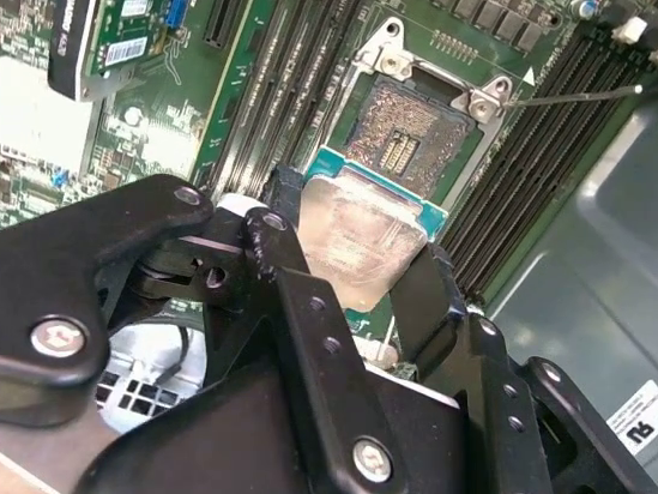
Which one is deeper in the image, the surface at (x=59, y=275) or the cpu @ (x=364, y=236)?
(A) the surface at (x=59, y=275)
(B) the cpu @ (x=364, y=236)
-> (B) the cpu @ (x=364, y=236)
From where the camera sits, does the surface at (x=110, y=377) lie nearer than the surface at (x=452, y=202)?
(A) Yes
(B) No
-> (B) No
Range to the surface at (x=240, y=295)?
(A) 108mm
(B) 183mm
-> (A) 108mm
Which is closest to the camera between the surface at (x=629, y=240) and the surface at (x=434, y=366)?
(A) the surface at (x=434, y=366)
(B) the surface at (x=629, y=240)
-> (A) the surface at (x=434, y=366)
